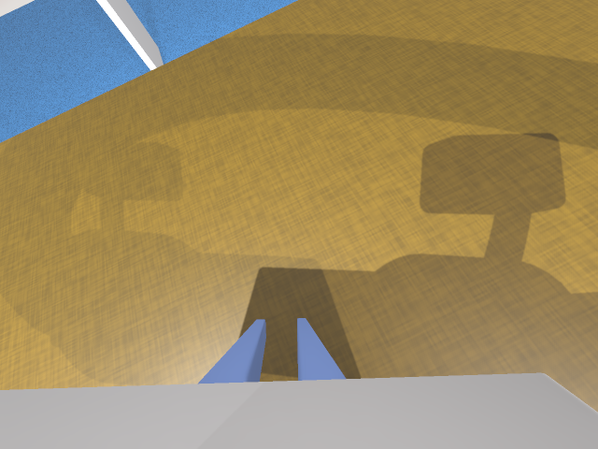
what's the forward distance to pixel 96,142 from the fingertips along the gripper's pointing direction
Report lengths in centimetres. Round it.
13 centimetres.
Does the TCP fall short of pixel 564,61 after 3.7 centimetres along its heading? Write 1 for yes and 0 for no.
1
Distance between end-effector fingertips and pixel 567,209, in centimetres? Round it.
18 centimetres.
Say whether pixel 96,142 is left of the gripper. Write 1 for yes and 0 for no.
1
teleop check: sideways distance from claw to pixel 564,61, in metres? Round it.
Right by 0.21 metres.
